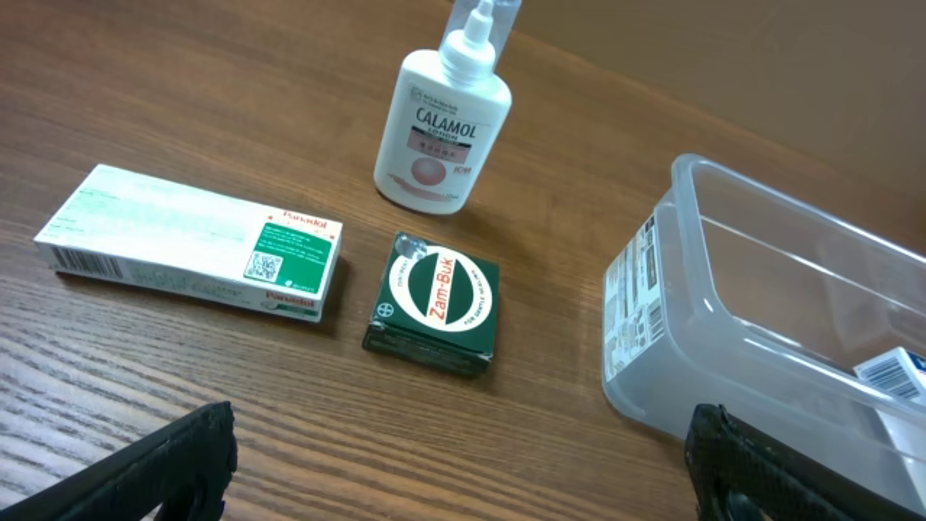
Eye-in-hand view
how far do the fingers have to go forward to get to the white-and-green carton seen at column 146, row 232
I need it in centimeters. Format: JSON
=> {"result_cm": 12.1}
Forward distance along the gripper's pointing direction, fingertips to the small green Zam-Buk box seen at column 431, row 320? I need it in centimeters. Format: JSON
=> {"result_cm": 12.1}
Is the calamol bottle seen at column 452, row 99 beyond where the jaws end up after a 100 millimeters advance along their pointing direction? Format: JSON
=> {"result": true}
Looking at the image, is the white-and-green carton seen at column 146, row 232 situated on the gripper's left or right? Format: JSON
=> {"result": "left"}
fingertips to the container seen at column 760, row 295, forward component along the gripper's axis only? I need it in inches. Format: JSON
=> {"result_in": 8.3}
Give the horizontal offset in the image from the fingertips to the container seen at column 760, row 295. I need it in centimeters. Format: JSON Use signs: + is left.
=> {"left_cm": -20.7}
